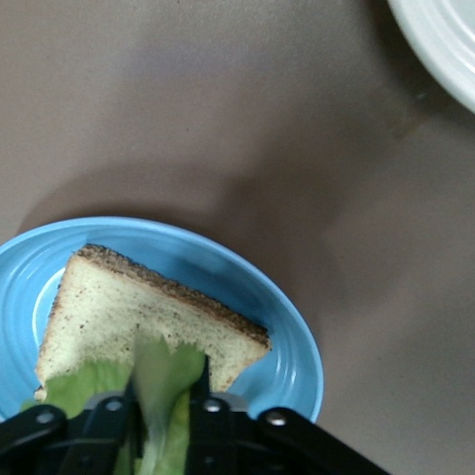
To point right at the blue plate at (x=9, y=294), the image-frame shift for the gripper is up.
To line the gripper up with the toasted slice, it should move 33 millimeters to the left and 27 millimeters up.
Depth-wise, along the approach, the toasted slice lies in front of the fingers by 28 millimeters.
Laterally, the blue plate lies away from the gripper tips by 91 millimeters to the left.
